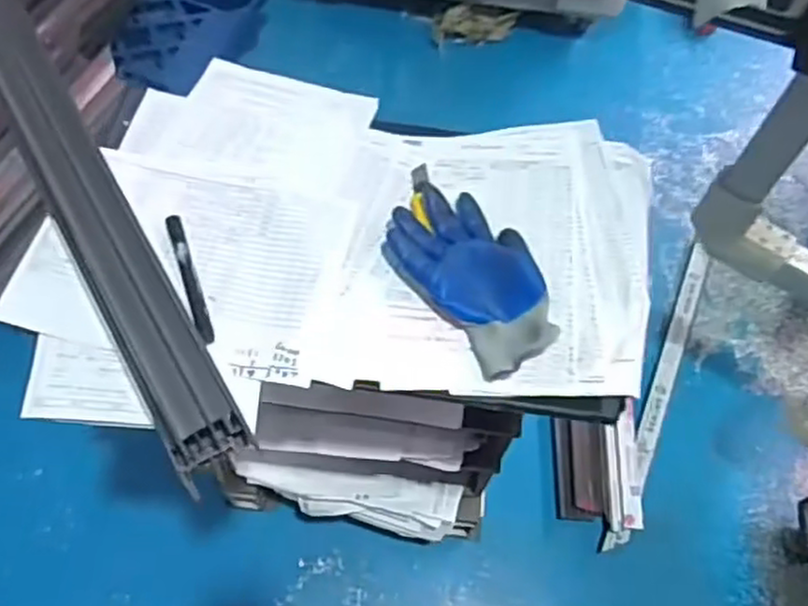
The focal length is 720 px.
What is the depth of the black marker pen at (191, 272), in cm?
70.8
